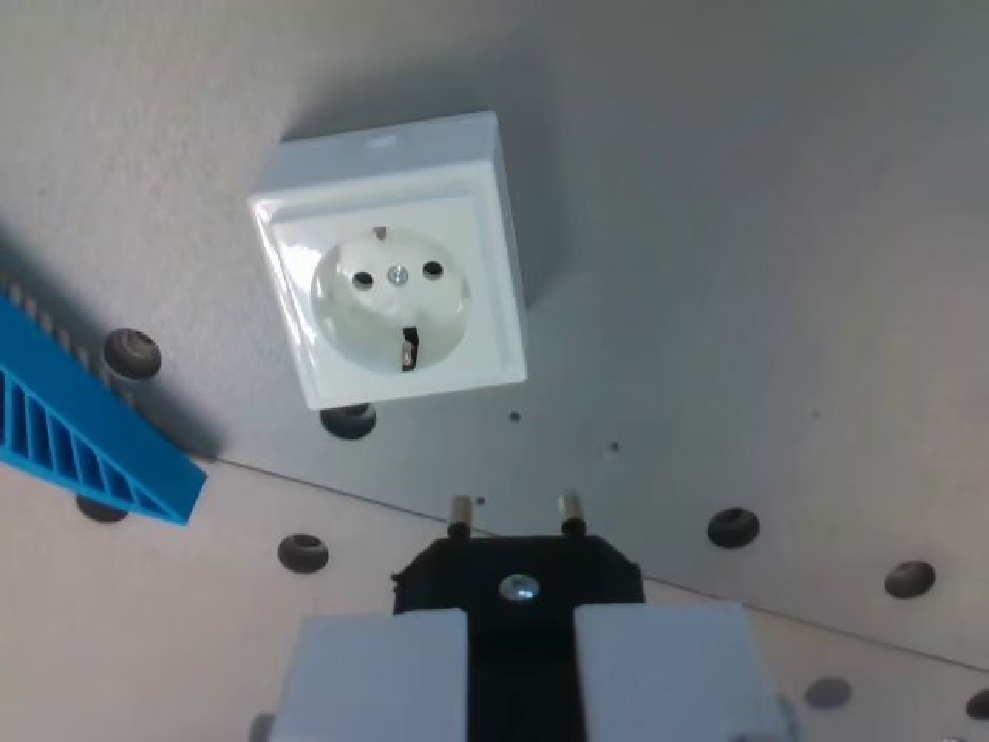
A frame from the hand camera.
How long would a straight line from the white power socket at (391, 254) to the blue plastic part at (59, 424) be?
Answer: 11.9 centimetres.
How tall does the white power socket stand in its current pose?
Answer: 5.1 centimetres.
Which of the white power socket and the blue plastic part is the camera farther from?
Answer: The blue plastic part.
